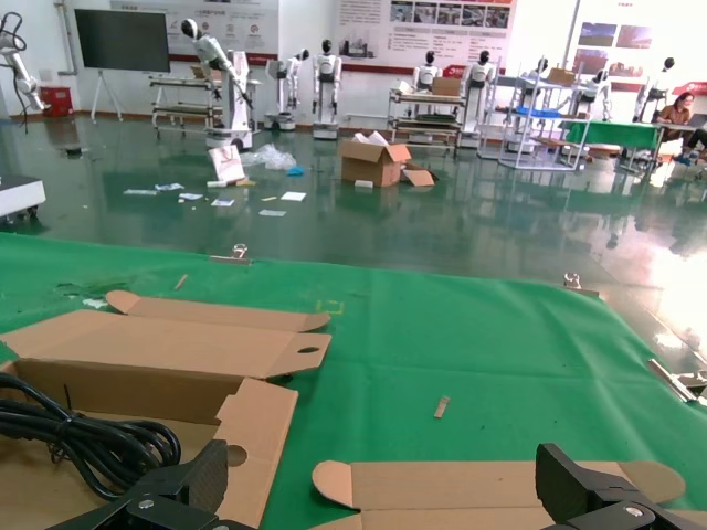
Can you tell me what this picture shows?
It shows a green-covered table with open cardboard boxes and a coiled black cable in front, and a large room with several white and black robots and scattered litter on a shiny green floor behind.
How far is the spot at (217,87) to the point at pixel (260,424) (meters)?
Approximately 5.40 meters.
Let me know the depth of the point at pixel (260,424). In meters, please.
Approximately 0.34 meters.
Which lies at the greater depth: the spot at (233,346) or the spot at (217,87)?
The spot at (217,87).
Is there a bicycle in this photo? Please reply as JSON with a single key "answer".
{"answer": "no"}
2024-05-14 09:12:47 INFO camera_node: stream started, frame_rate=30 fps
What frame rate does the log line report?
30 fps
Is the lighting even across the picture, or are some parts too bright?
It's bright overall, with a washed-out glare on the floor at the right.
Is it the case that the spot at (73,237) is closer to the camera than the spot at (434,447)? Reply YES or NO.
NO.
